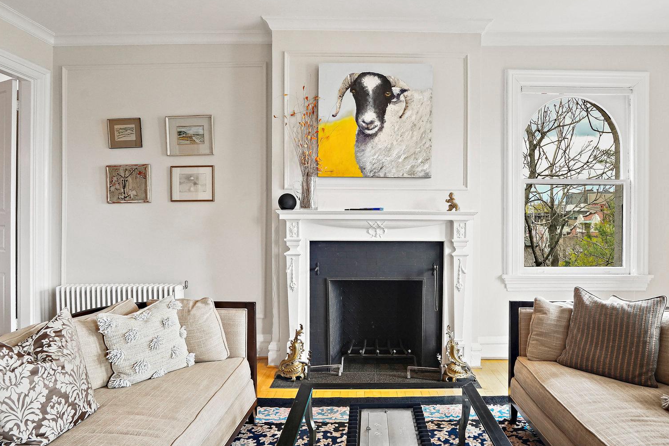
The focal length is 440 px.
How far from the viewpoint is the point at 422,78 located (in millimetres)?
3344

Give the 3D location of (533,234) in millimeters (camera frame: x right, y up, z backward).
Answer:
(1675, -97, -3557)

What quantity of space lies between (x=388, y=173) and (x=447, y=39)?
114cm

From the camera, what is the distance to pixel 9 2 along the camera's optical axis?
327 centimetres

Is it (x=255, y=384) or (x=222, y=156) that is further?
(x=222, y=156)

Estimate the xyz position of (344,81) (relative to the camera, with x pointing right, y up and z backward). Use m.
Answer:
(0.09, 1.09, -3.39)

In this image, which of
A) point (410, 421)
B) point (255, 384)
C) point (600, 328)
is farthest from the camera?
point (255, 384)

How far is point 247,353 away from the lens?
253cm

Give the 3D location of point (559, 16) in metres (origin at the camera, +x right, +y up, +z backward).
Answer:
(1.68, 1.54, -3.13)

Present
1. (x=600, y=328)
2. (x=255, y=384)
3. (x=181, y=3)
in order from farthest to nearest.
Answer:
(x=181, y=3)
(x=255, y=384)
(x=600, y=328)

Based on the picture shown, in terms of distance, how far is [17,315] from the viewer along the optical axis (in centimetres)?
373

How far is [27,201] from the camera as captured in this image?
12.2ft

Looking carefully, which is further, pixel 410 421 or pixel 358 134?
pixel 358 134

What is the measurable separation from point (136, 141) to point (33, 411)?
2.62 m

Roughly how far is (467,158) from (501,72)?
807mm

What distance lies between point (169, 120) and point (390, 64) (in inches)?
72.5

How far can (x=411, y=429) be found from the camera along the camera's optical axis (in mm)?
1668

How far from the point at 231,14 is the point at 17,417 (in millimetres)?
2843

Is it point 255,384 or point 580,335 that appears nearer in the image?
point 580,335

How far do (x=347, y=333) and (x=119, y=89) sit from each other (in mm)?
2735

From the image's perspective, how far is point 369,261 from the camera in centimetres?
335

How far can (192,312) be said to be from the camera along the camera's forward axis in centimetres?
241

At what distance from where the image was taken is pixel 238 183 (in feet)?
12.0
